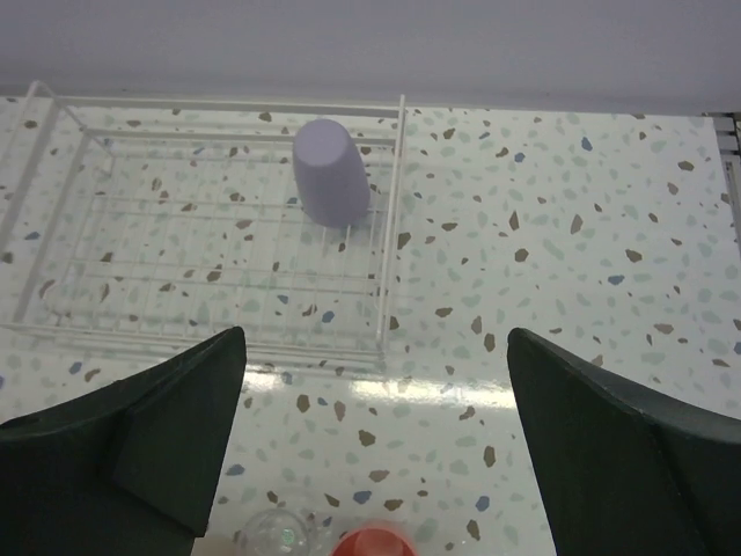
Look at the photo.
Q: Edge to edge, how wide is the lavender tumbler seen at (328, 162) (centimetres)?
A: I'd estimate 6.5 cm.
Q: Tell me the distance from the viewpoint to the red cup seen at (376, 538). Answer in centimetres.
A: It's about 36.3 cm away.
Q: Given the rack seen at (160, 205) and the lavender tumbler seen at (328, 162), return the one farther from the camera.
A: The rack.
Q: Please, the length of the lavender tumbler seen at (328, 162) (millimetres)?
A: It's about 114 mm long.
